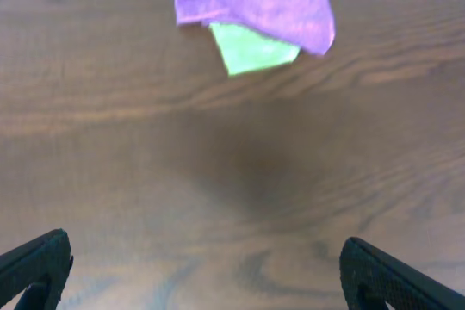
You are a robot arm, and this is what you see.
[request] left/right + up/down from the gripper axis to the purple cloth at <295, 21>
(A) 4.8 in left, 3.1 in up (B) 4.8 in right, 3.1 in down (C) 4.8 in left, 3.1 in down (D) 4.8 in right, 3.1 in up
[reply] (D) 4.8 in right, 3.1 in up
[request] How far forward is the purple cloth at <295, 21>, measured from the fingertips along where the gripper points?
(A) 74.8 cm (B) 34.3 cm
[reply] (B) 34.3 cm
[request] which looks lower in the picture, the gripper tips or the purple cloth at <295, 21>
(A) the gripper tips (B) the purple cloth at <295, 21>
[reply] (A) the gripper tips
